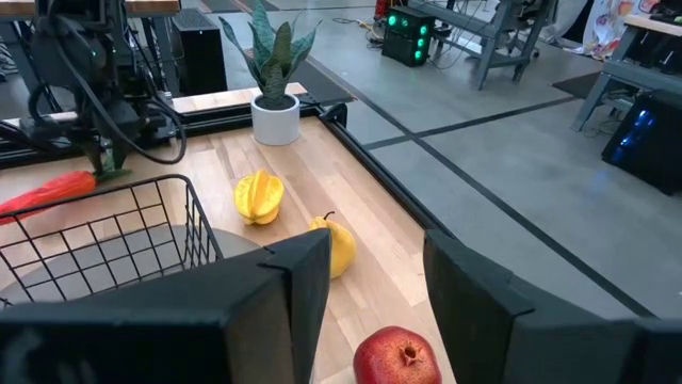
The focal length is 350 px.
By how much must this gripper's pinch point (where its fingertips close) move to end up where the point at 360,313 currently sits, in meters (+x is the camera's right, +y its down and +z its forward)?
(0.014, 0.132, 0.304)

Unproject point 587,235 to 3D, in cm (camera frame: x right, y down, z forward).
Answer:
(139.3, 26.0, 190.1)

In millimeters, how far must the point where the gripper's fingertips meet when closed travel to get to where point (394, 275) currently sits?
371

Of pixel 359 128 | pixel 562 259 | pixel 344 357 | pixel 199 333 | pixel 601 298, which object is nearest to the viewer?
pixel 199 333

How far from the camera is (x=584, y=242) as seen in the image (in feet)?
6.078

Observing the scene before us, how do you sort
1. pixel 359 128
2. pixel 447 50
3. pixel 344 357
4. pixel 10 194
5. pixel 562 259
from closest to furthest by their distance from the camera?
pixel 344 357 < pixel 10 194 < pixel 562 259 < pixel 359 128 < pixel 447 50

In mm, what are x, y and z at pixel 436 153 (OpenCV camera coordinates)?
(685, -258, 2443)

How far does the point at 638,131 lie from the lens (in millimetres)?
2449

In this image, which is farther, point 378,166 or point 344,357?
point 378,166

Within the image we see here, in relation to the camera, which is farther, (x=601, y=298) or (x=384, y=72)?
(x=384, y=72)

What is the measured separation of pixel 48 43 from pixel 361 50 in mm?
4087

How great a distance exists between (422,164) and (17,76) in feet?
10.954

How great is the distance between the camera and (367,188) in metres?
0.605

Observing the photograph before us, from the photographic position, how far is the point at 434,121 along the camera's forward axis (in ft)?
9.343

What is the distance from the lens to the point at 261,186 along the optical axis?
0.506 meters

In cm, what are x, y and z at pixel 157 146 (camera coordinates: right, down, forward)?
(-35.5, -8.2, 65.5)

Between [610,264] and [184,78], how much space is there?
275.8 cm

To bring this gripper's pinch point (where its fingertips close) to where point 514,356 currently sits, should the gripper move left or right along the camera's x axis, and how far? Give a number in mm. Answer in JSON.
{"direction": "right", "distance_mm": 19}

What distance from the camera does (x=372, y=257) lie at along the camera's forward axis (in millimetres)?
483

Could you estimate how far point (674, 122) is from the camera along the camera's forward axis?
2254 millimetres

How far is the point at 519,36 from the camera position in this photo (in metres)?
3.941

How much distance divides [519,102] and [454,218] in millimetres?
2062

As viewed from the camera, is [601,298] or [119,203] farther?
[601,298]

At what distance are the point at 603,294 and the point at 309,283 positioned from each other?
200.6 cm

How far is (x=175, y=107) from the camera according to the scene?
0.755m

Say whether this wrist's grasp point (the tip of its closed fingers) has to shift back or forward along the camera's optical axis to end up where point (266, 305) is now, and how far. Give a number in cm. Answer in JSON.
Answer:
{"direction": "back", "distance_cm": 5.5}

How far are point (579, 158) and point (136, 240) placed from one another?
300.2 cm
